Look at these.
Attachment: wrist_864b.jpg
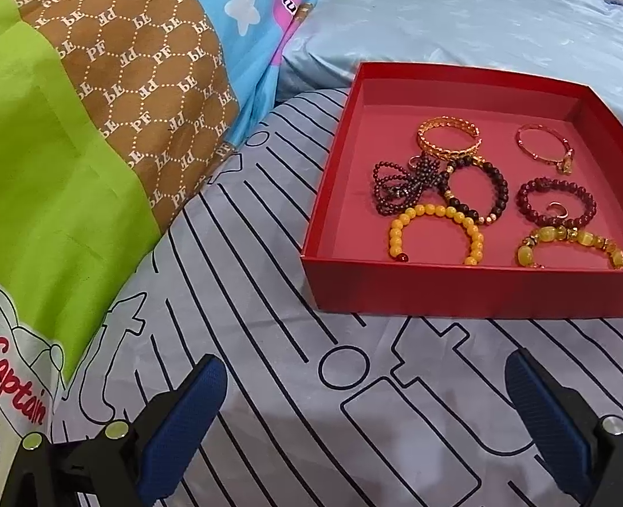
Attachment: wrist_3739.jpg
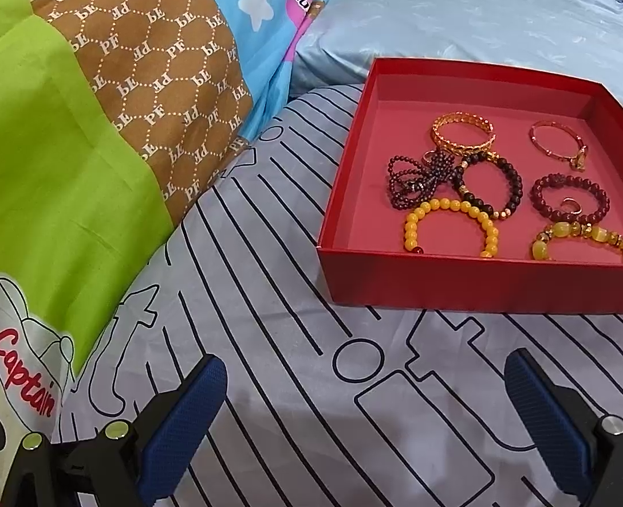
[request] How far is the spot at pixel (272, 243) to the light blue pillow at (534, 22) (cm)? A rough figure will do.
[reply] 55
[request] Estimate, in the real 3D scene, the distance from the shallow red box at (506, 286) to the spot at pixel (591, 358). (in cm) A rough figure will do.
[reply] 7
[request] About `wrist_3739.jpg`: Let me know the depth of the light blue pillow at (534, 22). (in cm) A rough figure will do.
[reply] 39
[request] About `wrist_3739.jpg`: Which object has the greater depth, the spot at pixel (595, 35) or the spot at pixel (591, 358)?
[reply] spot at pixel (595, 35)
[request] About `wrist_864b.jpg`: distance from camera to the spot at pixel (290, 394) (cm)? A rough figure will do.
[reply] 17
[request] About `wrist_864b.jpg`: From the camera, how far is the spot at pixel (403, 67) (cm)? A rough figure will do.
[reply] 30
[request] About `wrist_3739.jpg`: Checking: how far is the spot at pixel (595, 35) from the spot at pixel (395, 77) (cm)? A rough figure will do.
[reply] 45
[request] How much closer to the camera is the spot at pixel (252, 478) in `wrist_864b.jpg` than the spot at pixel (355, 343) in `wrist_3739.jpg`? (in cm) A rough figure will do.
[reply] 3
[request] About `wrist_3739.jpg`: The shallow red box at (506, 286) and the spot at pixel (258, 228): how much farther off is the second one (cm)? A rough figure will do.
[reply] 9
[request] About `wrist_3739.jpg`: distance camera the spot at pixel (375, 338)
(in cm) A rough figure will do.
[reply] 18
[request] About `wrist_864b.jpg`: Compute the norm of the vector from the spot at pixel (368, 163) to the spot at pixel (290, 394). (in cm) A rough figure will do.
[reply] 19
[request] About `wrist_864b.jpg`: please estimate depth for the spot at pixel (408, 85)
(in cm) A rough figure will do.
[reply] 31
